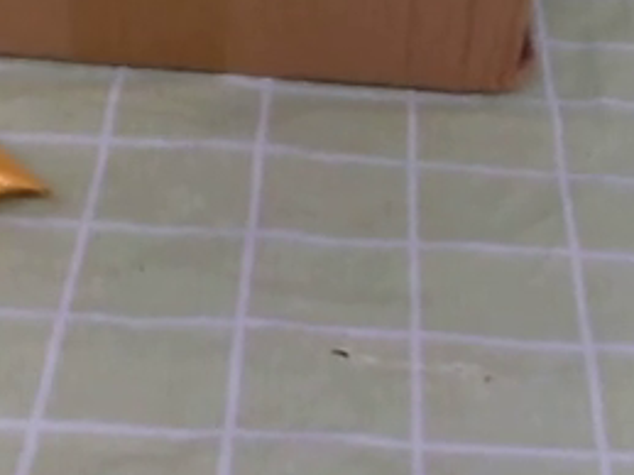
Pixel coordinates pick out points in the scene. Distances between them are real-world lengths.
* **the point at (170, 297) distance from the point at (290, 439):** 2.5 in.
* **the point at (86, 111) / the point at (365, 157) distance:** 3.7 in.
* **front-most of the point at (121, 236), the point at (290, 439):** The point at (290, 439).
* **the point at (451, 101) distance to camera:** 20.1 in.
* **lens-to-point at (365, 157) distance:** 19.0 in.
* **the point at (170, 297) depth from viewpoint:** 16.7 in.
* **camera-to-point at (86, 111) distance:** 19.4 in.
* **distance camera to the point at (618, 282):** 17.3 in.
